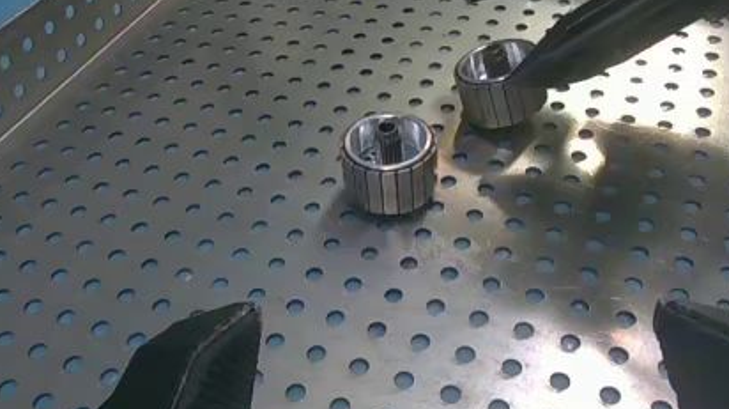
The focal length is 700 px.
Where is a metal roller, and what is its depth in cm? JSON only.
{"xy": [390, 149], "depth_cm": 24.9}
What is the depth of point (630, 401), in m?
0.20
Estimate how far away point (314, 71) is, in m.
0.33
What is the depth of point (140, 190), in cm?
28.2
